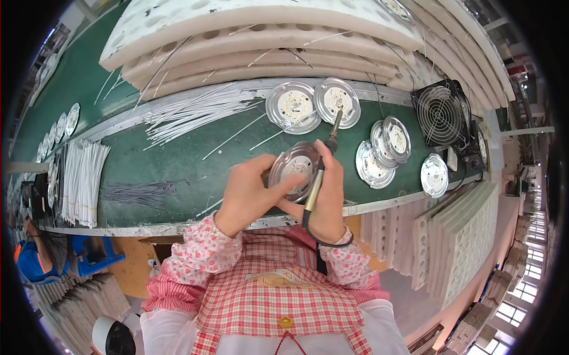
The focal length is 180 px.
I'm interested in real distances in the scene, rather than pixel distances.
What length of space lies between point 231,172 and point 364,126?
27.8cm

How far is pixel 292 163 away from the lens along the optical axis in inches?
10.49

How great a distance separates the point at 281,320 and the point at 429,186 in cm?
44.9

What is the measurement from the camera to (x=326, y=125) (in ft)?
1.062

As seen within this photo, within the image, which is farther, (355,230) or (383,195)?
(355,230)

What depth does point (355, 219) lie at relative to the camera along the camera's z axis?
1.204 m

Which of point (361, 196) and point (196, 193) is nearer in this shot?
point (196, 193)

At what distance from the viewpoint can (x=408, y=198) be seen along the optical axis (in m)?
0.352

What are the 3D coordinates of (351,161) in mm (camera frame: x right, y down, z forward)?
(131, -47, 338)

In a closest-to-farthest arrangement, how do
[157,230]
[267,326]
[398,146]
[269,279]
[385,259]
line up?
[267,326] → [269,279] → [157,230] → [398,146] → [385,259]

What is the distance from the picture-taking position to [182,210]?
0.296 m

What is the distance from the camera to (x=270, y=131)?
31.2 centimetres

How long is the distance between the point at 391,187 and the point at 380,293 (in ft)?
0.750

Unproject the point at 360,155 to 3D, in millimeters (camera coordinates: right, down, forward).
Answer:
(152, -59, 336)

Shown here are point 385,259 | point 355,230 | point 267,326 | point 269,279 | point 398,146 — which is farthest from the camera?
point 355,230

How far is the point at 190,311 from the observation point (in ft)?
0.656

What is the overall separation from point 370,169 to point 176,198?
0.382 m

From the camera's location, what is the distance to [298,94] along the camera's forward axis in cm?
31.1

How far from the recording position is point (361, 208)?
34.3 centimetres

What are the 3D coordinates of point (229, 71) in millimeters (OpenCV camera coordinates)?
(-99, -206, 271)

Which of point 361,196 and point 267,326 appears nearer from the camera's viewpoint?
point 267,326

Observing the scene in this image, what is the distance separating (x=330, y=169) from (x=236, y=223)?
0.476 feet

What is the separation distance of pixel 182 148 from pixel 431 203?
0.874 m
